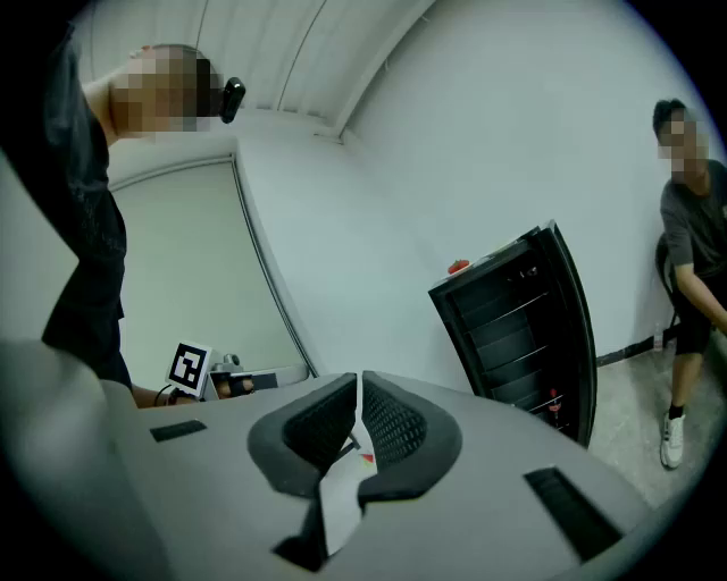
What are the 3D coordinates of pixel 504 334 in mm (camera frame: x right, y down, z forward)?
(652, 204, 647)

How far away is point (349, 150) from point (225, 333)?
1.80 metres

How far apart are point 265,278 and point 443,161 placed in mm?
1313

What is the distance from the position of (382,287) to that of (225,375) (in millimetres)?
846

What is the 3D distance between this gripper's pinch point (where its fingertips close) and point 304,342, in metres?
0.70

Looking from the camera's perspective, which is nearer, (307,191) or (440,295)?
(440,295)

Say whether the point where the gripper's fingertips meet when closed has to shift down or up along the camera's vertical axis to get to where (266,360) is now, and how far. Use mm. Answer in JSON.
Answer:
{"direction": "down", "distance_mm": 281}

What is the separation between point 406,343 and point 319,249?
682 mm

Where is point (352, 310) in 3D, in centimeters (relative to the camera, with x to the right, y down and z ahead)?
(-5.2, 9.7, 81.2)

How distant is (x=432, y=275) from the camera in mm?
1236

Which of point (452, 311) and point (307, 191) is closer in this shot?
point (452, 311)

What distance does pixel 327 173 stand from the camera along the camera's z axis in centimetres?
111.0

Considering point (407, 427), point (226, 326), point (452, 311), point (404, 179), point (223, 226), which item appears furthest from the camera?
point (404, 179)

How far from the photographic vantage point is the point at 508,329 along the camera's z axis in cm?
63.7

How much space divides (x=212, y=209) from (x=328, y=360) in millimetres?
1113

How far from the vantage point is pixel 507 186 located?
70.8 centimetres

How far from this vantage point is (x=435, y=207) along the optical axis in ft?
3.49

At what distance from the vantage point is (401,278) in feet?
3.54

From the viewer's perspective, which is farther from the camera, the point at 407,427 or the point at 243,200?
the point at 243,200

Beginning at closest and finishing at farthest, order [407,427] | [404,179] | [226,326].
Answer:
[407,427]
[226,326]
[404,179]

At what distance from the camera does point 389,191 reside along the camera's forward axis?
1.27 m

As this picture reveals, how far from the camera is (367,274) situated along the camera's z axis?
0.94m

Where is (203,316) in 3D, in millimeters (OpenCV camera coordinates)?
(-753, 123, 632)

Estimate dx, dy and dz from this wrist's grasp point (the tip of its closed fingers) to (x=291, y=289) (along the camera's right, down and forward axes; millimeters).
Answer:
(-298, -54, 586)

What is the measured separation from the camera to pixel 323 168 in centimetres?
110.7

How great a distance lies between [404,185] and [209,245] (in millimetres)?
1349

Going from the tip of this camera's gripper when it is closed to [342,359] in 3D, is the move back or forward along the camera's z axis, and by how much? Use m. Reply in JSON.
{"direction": "forward", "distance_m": 0.589}
